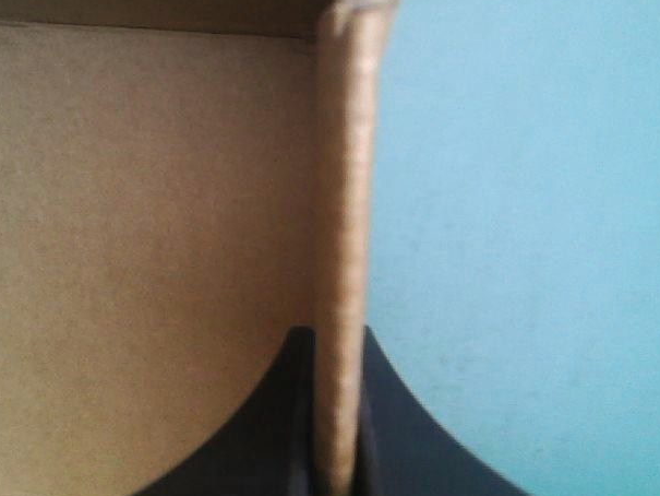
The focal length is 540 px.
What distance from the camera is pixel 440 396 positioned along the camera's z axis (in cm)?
27.5

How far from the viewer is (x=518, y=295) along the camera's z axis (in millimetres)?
278

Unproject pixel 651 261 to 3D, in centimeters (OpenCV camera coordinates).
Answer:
(16.7, 0.7, 28.5)

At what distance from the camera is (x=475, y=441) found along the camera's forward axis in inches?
10.93

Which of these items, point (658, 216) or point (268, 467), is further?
point (658, 216)

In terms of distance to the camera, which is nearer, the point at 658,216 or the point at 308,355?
the point at 308,355

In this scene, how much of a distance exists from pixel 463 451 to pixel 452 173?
0.693ft

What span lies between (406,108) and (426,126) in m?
0.013

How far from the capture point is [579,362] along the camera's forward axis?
0.282 meters

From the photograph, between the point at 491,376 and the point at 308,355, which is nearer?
the point at 308,355

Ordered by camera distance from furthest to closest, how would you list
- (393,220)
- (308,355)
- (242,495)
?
(393,220) → (308,355) → (242,495)

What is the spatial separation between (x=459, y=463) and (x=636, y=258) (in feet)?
0.840

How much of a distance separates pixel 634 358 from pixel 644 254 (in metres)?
0.054

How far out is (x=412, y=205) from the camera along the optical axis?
270 mm

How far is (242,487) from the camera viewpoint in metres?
0.064

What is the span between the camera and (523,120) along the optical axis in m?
0.274

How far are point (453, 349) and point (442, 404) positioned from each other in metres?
0.028

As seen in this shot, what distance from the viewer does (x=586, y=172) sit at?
0.279 metres

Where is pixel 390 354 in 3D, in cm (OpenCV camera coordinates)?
(3.0, 5.3, 27.2)

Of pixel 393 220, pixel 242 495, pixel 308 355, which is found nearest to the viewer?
pixel 242 495

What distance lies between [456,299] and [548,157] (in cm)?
8.7

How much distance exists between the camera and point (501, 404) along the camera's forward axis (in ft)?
0.914

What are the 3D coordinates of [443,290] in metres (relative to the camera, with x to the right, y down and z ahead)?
(0.057, 0.021, 0.274)
